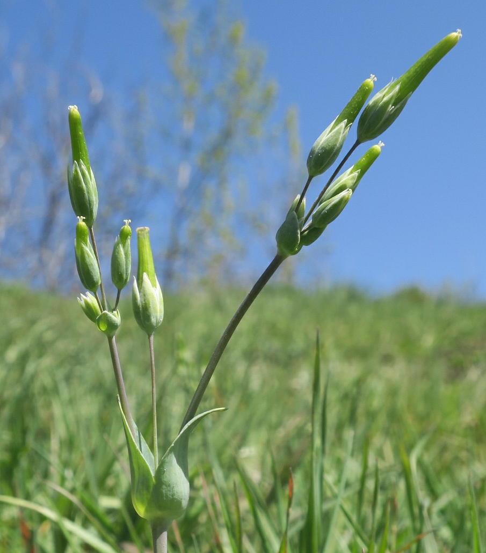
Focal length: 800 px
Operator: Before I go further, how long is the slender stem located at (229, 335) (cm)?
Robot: 2.6
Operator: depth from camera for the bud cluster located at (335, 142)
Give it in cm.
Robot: 10.5
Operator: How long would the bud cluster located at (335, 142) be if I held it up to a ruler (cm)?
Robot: 3.8
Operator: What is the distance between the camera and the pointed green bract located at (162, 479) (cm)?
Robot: 10.5
